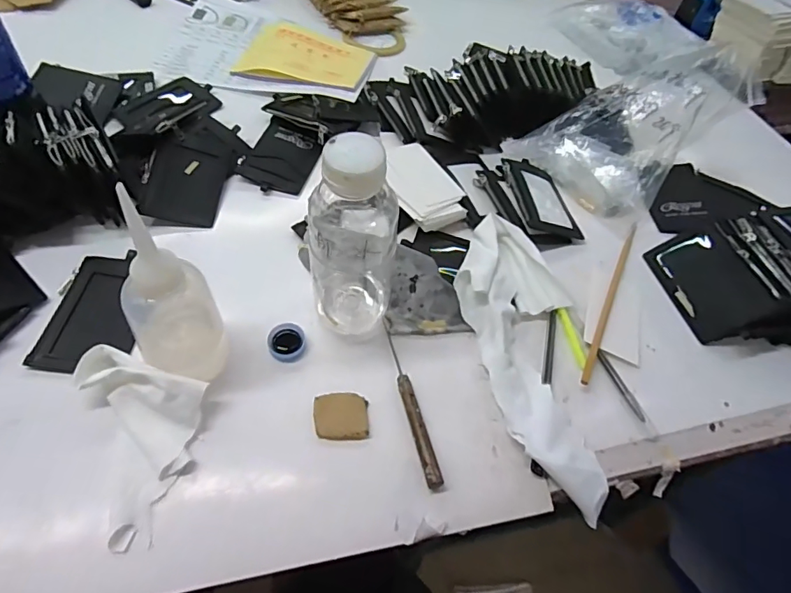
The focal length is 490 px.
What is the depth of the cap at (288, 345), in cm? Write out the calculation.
Opposite edges: (287, 322), (287, 362)
True span ≈ 3.4 cm
Apparent span = 362 − 322 = 40 px
Depth = focal length × true span ÷ apparent span = 490 × 3.4 ÷ 40 = 41.6 cm
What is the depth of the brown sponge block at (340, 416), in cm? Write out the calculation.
Opposite edges: (312, 416), (368, 416)
True span ≈ 4.2 cm
Apparent span = 368 − 312 = 56 px
Depth = focal length × true span ÷ apparent span = 490 × 4.2 ÷ 56 = 36.8 cm
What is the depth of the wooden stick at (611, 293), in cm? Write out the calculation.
Opposite edges: (633, 222), (582, 385)
True span ≈ 16.7 cm
Apparent span = √((633 − 582)² + (385 − 222)²) = 171 px
Depth = focal length × true span ÷ apparent span = 490 × 16.7 ÷ 171 = 47.9 cm
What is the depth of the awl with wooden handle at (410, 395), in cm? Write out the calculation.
Opposite edges: (383, 322), (438, 490)
True span ≈ 14.1 cm
Apparent span = √((438 − 383)² + (490 − 322)²) = 177 px
Depth = focal length × true span ÷ apparent span = 490 × 14.1 ÷ 177 = 39.0 cm
